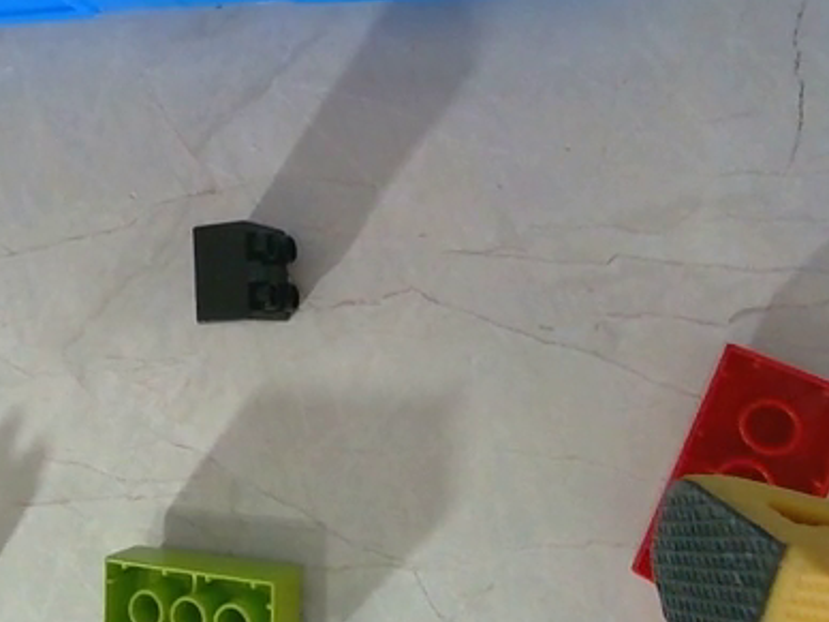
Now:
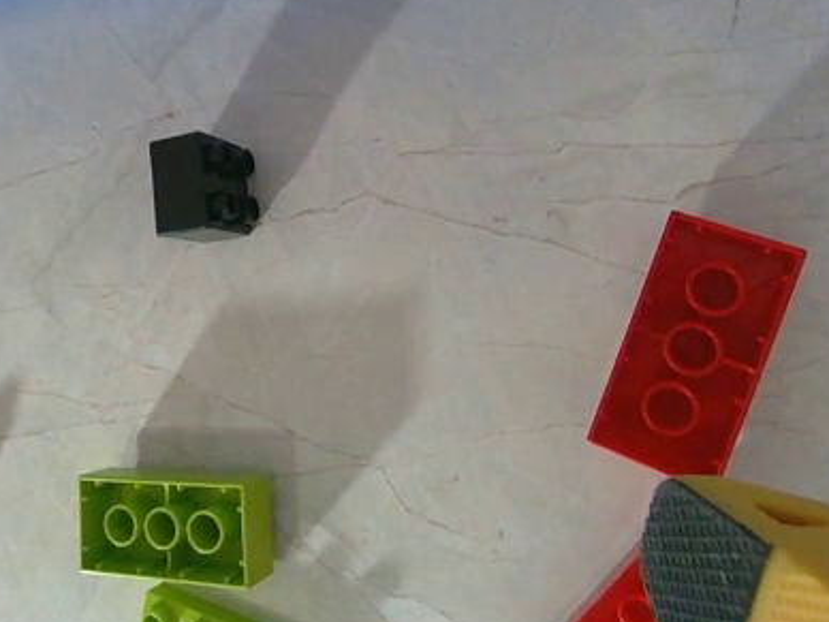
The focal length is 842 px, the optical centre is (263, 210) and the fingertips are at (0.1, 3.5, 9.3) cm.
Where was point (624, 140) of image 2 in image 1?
[677, 257]
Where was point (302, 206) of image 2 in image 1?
[343, 296]
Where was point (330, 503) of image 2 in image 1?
[359, 601]
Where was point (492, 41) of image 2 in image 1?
[543, 145]
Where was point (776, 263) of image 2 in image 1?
out of view
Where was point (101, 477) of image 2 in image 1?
[128, 560]
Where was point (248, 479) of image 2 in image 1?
[279, 576]
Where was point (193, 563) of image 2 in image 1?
out of view
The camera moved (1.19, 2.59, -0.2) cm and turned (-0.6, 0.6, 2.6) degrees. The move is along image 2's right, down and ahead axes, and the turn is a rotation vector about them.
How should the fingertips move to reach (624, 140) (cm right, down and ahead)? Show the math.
In image 1: (677, 257)
Lens distortion: small
Without the rotation = (677, 257) rotated by (0.6, -0.6, -2.6) degrees = (667, 229)
Shift in y = 229 - 140 = 89 px
Pixels from centre = 229 - 210 = 19 px
Depth = (focal length * move down - pixels from centre * move ahead) / shift = (842 * 2.59 - 19 * (-0.2)) / 89 = (2180.78 - (-3.8)) / 89 = 2184.58 / 89 = 24.5 cm
Right of the camera = (x - centre x) * depth / focal length = (624 - 263) * 24.5 / 842 = 10.5 cm
Down from the camera = (y - centre y) * depth / focal length = (140 - 210) * 24.5 / 842 = -2.0 cm
From the fingertips = (right, down, depth) - fingertips = (10.5, -2.0, 24.5) - (0.1, 3.5, 9.3) = (10.4, -5.5, 15.2) cm
Between the fingers? no
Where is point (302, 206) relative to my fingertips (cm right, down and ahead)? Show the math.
In image 1: (343, 296)
Lens distortion: small
Without the rotation = (343, 296) rotated by (0.6, -0.6, -2.6) degrees = (338, 284)
Shift in y = 284 - 206 = 78 px
Pixels from centre = 284 - 210 = 74 px
Depth = (focal length * move down - pixels from centre * move ahead) / shift = (842 * 2.59 - 74 * (-0.2)) / 78 = (2180.78 - (-14.8)) / 78 = 2195.58 / 78 = 28.1 cm
Right of the camera = (x - centre x) * depth / focal length = (302 - 263) * 28.1 / 842 = 1.3 cm
Down from the camera = (y - centre y) * depth / focal length = (206 - 210) * 28.1 / 842 = -0.1 cm
From the fingertips = (right, down, depth) - fingertips = (1.3, -0.1, 28.1) - (0.1, 3.5, 9.3) = (1.2, -3.6, 18.8) cm
Between the fingers? no
